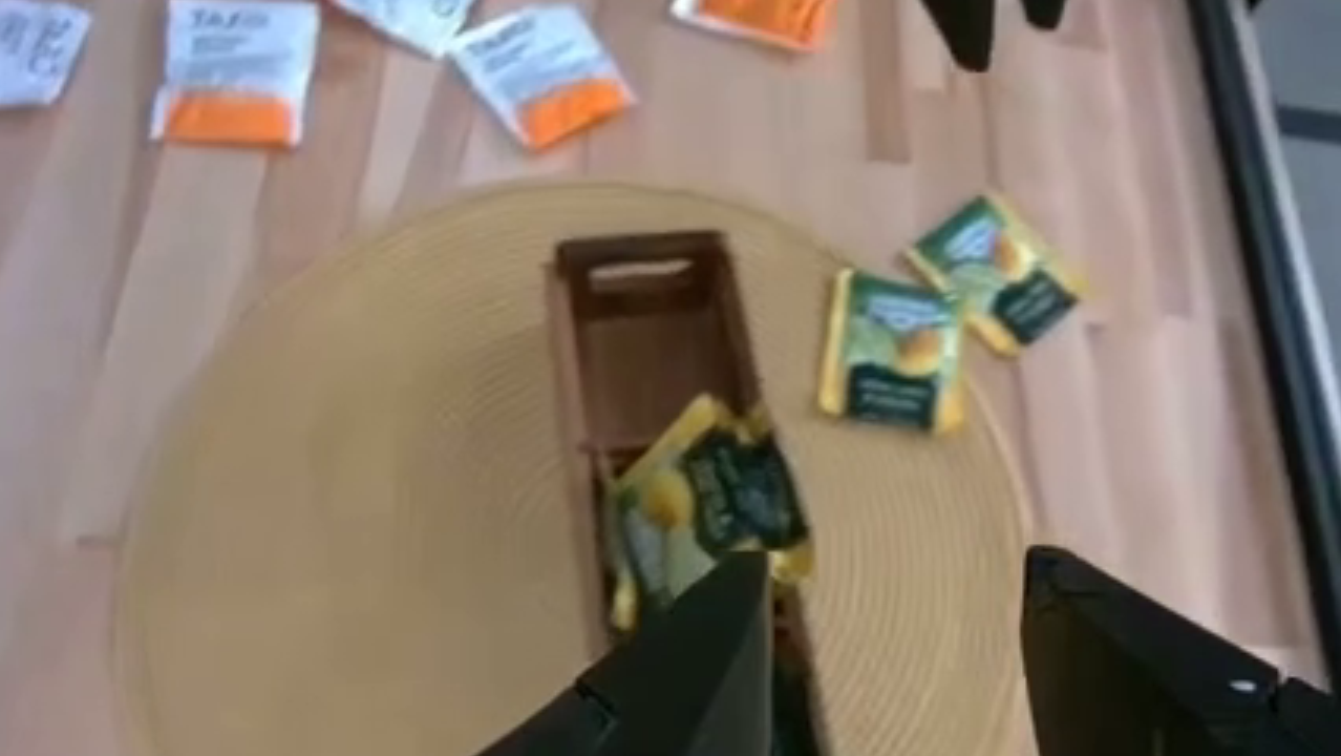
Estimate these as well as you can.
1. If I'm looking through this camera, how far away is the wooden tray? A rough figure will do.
About 46cm.
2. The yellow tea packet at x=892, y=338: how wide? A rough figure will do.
6cm or so.
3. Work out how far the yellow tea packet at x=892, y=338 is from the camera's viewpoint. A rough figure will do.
Maybe 49cm.
